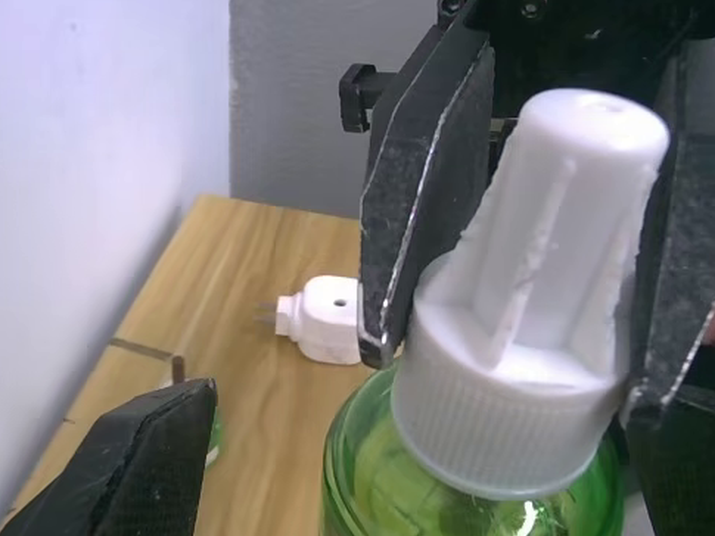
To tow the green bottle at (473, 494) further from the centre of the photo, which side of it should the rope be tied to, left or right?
right
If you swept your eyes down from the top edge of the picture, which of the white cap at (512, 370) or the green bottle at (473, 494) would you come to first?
the white cap
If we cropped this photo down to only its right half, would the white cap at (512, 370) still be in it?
yes
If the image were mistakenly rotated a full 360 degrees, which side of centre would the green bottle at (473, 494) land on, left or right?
right
